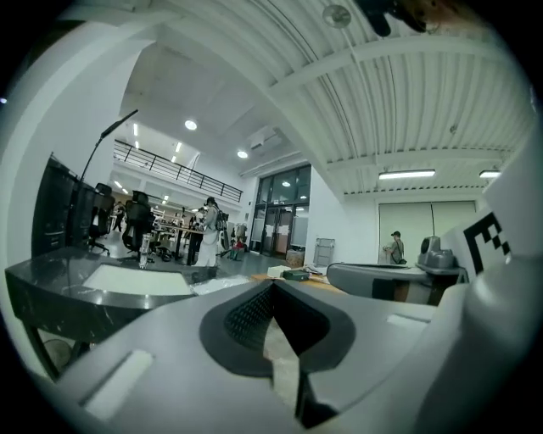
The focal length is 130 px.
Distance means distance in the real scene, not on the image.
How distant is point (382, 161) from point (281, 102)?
1995 millimetres

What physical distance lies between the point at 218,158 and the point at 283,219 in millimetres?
5038

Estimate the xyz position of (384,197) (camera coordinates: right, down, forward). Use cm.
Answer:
(347.0, -55.2, 310.1)

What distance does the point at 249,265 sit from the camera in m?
3.451

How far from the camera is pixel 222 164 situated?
273.64 inches

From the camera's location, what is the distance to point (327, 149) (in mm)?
2112

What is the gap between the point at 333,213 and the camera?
159.52 inches

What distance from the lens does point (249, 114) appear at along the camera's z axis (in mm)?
4210

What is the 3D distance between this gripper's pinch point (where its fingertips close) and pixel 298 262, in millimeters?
4545

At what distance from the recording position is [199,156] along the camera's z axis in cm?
600.1

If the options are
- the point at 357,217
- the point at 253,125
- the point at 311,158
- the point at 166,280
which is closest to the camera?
the point at 166,280

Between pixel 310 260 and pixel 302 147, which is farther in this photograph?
pixel 310 260

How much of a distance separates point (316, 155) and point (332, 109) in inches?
32.23

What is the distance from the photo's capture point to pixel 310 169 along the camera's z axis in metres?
5.504

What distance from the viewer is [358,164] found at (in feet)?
6.787

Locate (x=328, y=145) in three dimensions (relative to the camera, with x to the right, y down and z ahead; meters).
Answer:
(1.037, -1.268, 1.995)

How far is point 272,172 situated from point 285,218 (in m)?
2.636

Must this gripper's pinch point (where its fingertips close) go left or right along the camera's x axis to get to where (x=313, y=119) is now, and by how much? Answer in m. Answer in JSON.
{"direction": "right", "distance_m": 0.613}

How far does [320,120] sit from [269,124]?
12.914 feet

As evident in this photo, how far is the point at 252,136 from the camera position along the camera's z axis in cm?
532.6

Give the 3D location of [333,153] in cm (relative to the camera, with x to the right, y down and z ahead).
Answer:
(121.1, -121.4, 215.6)

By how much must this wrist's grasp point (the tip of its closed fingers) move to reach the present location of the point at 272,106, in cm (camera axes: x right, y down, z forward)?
(1.5, -135.3, 112.1)

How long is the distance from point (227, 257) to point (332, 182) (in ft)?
12.514

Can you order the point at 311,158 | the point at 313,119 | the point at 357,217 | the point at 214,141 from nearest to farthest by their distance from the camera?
the point at 313,119, the point at 311,158, the point at 357,217, the point at 214,141

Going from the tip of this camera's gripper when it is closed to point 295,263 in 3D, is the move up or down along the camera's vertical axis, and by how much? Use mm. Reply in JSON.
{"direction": "down", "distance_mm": 1605}

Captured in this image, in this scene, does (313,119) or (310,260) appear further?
(310,260)

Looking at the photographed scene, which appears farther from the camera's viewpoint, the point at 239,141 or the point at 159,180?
the point at 239,141
